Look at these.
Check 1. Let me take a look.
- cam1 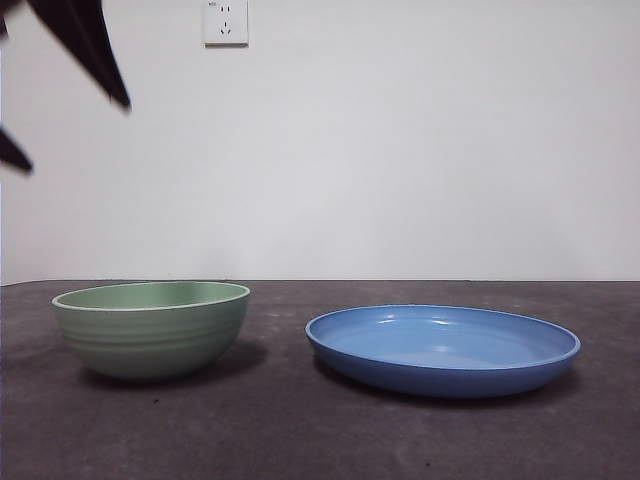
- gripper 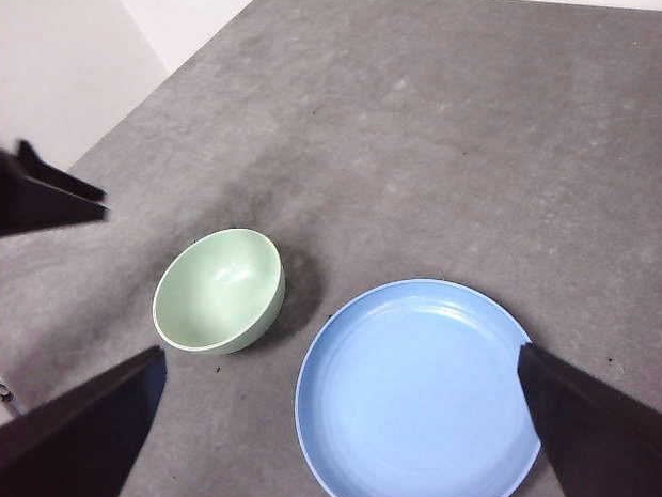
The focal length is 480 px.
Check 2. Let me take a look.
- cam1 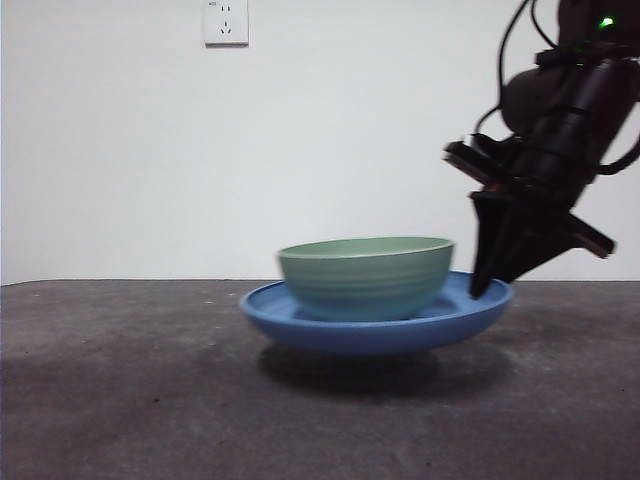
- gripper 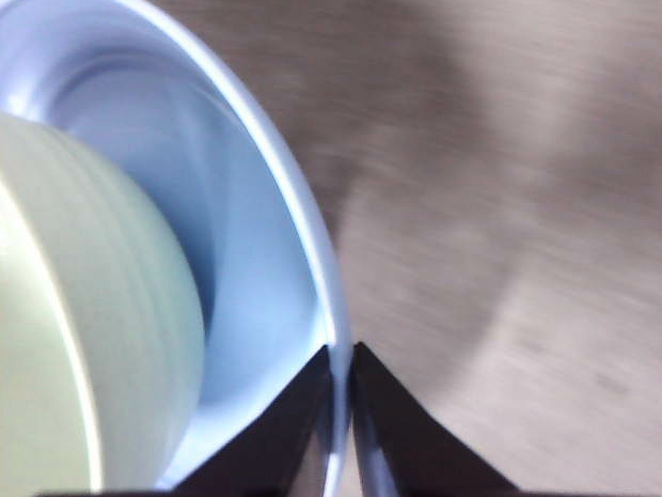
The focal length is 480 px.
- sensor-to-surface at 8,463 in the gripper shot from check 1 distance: 0.074 meters
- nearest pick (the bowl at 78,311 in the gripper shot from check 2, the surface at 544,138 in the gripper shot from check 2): the bowl at 78,311 in the gripper shot from check 2
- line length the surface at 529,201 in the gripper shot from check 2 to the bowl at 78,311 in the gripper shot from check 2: 0.122 meters
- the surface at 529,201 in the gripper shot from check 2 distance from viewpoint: 0.142 meters
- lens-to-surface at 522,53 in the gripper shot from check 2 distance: 0.135 meters
